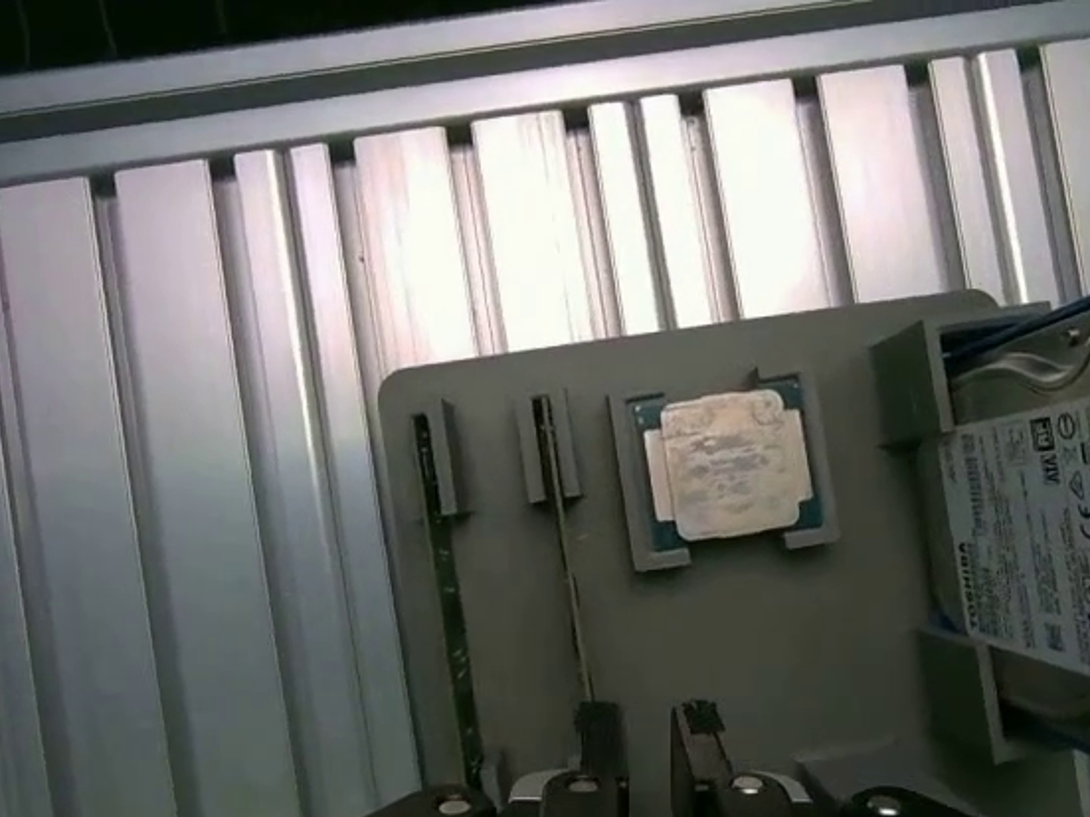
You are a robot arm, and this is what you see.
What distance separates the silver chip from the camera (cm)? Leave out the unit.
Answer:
24
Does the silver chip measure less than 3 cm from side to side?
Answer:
nope
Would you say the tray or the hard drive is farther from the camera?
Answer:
tray
